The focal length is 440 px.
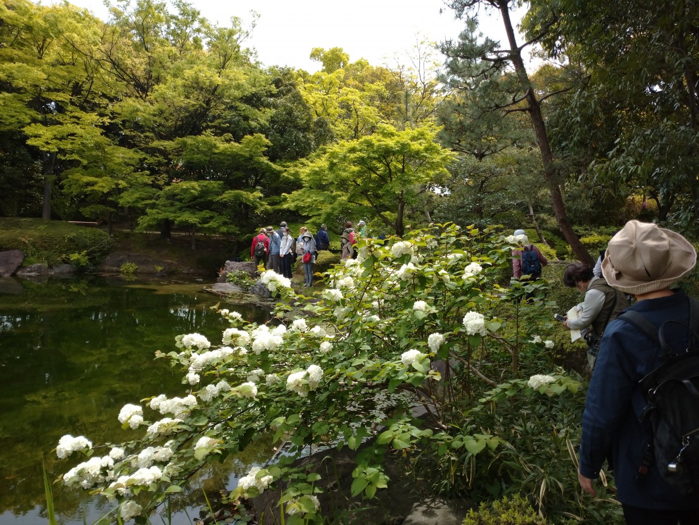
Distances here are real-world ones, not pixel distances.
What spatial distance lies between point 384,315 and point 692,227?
354cm

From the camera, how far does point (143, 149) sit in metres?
20.2

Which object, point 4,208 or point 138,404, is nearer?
point 138,404

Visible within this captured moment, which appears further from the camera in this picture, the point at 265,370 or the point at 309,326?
the point at 309,326

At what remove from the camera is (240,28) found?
19719 mm

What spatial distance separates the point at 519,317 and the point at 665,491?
8.36 ft

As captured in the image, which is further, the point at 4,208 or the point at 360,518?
the point at 4,208

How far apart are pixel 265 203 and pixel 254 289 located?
20.6 ft

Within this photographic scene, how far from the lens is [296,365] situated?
107 inches

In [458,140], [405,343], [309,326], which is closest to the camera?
[405,343]

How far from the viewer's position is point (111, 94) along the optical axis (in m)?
19.2

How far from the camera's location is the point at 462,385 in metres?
3.07

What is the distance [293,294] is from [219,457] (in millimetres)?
1103

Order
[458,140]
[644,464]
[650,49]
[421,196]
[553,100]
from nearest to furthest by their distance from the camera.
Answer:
[644,464]
[650,49]
[553,100]
[458,140]
[421,196]

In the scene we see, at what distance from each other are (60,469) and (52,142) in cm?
1743

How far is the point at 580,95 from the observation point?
18.4 ft

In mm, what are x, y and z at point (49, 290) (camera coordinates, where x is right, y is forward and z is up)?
(-8594, 12555, -810)

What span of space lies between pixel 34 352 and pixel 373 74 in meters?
27.3

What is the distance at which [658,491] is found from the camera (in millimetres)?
1321

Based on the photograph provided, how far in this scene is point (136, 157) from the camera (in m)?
18.1

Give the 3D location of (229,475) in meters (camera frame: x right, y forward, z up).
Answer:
(-0.99, 3.60, -1.75)

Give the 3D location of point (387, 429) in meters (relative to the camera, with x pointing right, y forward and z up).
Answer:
(0.20, 2.32, -0.88)

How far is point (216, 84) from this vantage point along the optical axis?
17672mm
